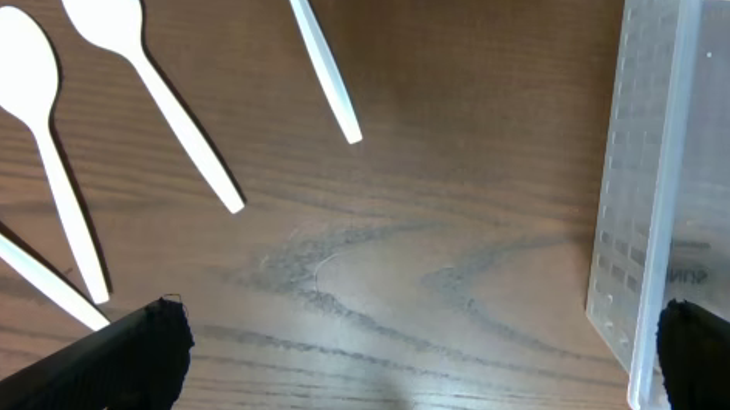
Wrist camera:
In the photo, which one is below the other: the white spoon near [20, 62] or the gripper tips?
the gripper tips
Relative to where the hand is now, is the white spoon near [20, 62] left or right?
left
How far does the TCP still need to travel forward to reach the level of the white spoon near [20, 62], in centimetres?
19.2
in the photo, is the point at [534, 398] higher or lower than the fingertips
lower
